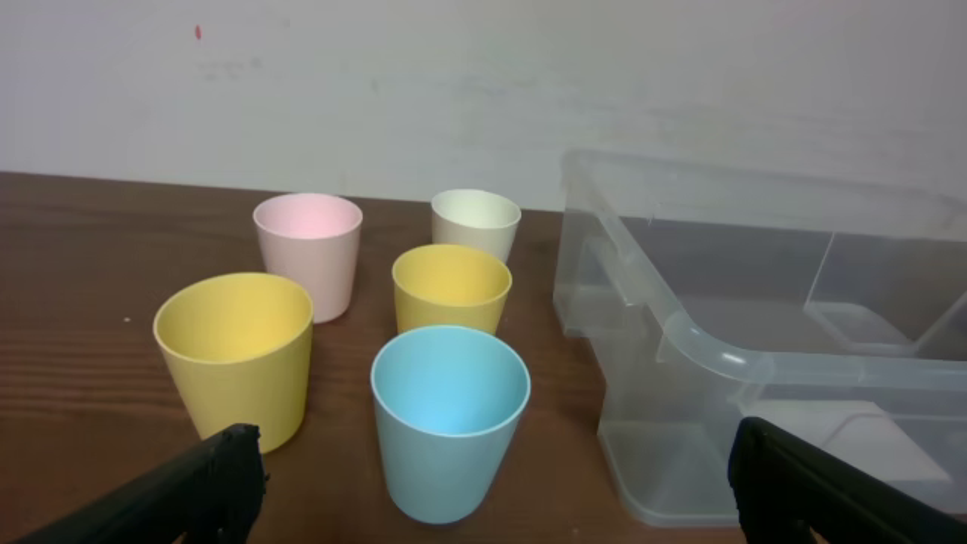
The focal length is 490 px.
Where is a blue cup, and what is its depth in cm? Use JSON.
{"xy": [447, 378], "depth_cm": 27.7}
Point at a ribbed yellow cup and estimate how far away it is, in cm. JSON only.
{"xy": [233, 324], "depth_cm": 29.1}
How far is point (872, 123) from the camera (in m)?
0.621
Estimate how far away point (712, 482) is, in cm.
24.7
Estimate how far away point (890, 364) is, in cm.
19.6
